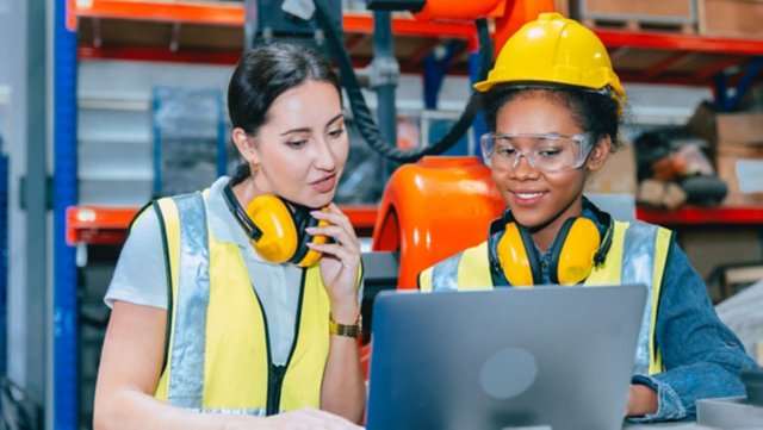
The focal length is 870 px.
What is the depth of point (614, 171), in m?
4.09
